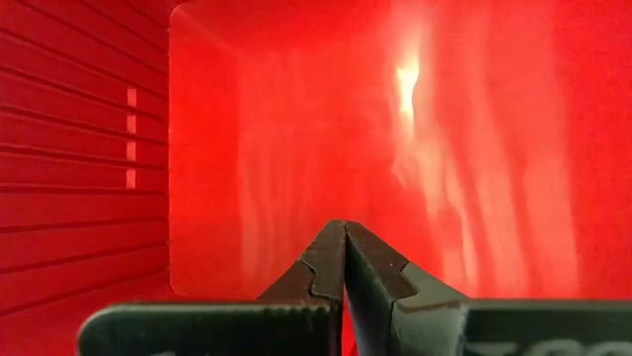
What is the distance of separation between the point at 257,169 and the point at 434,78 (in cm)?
16.3

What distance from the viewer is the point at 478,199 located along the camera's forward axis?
233mm

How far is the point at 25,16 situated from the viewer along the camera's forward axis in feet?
0.671

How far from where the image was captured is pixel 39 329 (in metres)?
0.226

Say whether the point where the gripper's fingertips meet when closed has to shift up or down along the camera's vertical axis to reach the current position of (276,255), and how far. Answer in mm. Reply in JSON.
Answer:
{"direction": "down", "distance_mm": 45}

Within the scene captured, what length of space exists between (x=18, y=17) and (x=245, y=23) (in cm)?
15.6

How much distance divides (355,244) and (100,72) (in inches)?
10.55

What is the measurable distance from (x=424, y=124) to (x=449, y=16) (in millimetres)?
84

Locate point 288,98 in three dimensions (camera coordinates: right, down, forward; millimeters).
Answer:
(-25, -71, 276)

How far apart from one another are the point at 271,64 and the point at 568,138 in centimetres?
23.5

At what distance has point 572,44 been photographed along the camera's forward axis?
0.726 feet

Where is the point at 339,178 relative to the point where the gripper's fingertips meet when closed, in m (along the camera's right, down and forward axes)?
(0.007, -0.021, 0.152)

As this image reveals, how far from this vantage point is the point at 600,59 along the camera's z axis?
0.712 ft

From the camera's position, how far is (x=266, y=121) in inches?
11.09

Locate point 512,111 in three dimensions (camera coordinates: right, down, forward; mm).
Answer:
(140, -50, 229)

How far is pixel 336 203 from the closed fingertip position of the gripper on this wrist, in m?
0.152

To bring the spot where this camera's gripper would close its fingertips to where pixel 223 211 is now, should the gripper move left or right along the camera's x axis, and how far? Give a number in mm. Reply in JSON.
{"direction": "left", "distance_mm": 96}

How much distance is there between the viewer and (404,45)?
0.250 meters

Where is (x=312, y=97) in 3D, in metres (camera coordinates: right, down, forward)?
(-0.005, -0.070, 0.270)

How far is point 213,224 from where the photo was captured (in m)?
0.293

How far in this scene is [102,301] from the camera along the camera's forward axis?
0.262 m

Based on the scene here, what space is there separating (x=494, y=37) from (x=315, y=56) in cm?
13.7
